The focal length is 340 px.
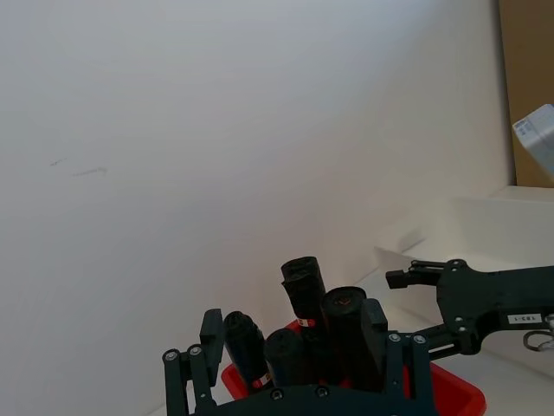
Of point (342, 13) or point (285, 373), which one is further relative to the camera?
point (342, 13)

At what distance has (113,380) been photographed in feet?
1.509

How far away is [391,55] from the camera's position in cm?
62.2

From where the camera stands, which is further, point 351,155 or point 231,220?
point 351,155

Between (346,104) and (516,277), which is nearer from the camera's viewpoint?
(516,277)

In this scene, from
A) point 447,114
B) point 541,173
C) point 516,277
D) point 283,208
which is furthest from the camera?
point 541,173

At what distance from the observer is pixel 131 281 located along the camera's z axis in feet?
1.504

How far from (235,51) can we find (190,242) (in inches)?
11.14

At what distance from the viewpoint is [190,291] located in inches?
19.61

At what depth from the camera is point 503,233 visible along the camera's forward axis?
527mm

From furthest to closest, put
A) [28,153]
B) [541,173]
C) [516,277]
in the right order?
[541,173] → [28,153] → [516,277]

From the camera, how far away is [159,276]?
475mm

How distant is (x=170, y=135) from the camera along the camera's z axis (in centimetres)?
46.5

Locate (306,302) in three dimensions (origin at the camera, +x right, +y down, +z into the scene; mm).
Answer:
(34, 122, 416)

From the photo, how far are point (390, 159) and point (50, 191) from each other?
547mm

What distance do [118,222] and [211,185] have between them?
0.134 m

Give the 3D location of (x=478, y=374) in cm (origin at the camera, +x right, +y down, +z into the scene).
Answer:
(23.1, 19.9, 39.1)

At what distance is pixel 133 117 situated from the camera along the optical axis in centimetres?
44.1

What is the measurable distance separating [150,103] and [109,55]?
2.85 inches

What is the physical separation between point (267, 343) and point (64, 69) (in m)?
0.387

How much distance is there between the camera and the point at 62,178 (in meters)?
0.411

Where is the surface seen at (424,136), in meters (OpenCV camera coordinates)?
(0.293, -0.133, 0.681)

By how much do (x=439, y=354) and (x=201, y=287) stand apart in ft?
1.113
